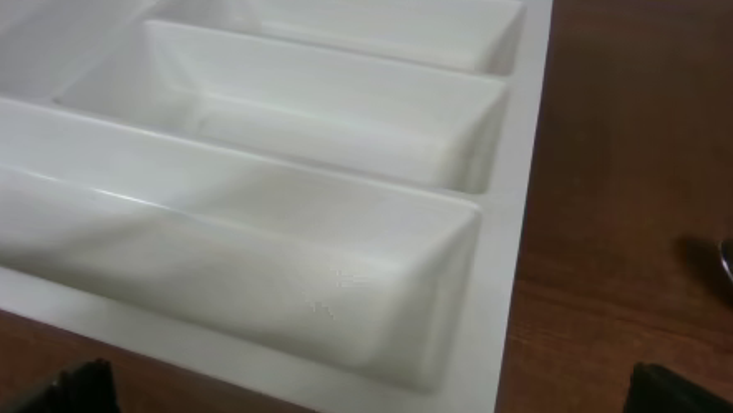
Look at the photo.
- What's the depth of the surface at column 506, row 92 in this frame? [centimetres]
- 30.6 cm
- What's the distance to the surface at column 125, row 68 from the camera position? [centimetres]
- 34.1 cm
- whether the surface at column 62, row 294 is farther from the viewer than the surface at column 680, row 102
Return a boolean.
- False
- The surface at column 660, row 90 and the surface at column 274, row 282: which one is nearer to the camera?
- The surface at column 274, row 282
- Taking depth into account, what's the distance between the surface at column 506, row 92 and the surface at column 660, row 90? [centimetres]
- 16.5 cm
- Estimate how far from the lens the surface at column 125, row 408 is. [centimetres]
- 22.5 cm
